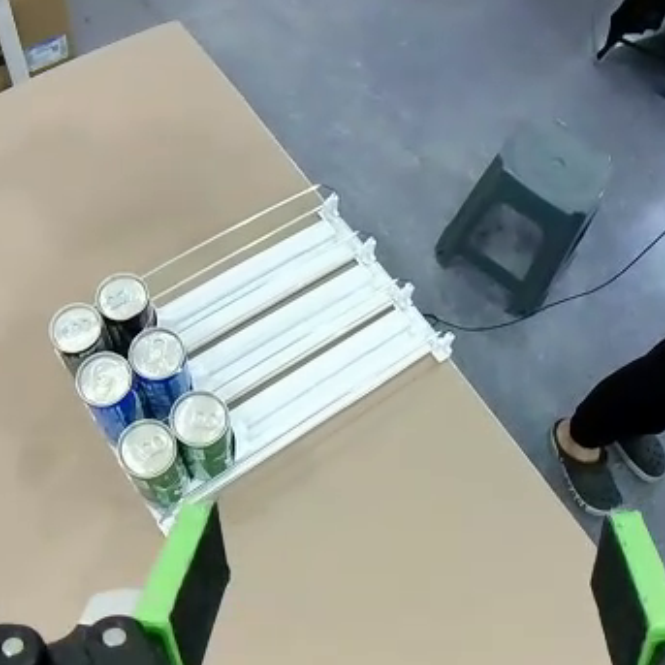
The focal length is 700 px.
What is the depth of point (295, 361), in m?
0.772
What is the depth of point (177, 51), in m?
0.958
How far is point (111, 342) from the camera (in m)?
0.663
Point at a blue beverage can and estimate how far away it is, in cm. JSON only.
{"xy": [156, 353], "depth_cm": 60.4}
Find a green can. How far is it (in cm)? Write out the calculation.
Position in the image: (198, 411)
Edge pixels: (180, 441), (230, 426)
Apparent span = sqrt((230 - 180)**2 + (441 - 426)**2) = 52 px
True span ~ 4.6 cm
Depth = focal length * true span / apparent span = 700 * 4.6 / 52 = 61.9 cm
